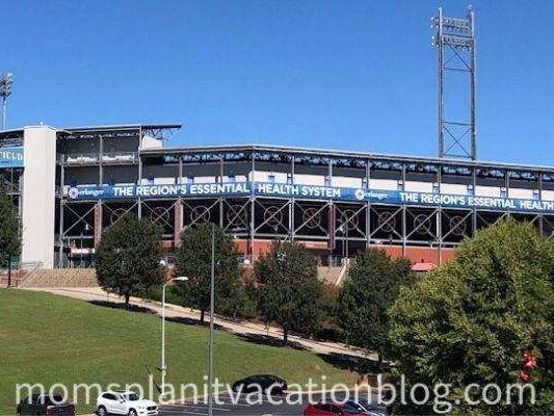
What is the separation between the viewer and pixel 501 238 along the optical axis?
71.8 feet

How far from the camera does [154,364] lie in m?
51.8

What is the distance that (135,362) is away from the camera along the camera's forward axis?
2036 inches

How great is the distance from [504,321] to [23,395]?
2990 centimetres

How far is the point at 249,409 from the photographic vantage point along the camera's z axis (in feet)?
143

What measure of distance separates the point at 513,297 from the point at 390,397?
6147 mm

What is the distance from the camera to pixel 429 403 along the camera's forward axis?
22.0 m

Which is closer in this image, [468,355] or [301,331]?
[468,355]

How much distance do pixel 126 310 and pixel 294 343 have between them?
1443cm

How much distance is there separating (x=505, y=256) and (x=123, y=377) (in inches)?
1260

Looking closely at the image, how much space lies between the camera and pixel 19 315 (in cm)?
6346

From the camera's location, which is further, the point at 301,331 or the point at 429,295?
the point at 301,331

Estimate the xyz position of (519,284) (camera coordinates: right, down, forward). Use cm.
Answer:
(589, 186, 2068)

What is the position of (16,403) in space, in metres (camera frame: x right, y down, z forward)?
(-12.81, 9.57, 41.73)

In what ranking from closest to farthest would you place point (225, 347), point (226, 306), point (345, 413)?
point (345, 413) < point (225, 347) < point (226, 306)

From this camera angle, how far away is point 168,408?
44.4 m

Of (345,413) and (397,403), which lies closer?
(397,403)

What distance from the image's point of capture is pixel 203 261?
68.7 meters

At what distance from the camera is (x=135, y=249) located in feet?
233

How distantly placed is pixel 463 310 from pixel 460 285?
0.66 meters

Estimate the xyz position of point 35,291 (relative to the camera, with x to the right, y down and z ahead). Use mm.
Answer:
(-21478, 7454, 75711)

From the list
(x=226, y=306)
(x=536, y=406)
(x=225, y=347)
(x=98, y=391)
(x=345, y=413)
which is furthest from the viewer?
(x=226, y=306)

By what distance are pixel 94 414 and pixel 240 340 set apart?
22.8m
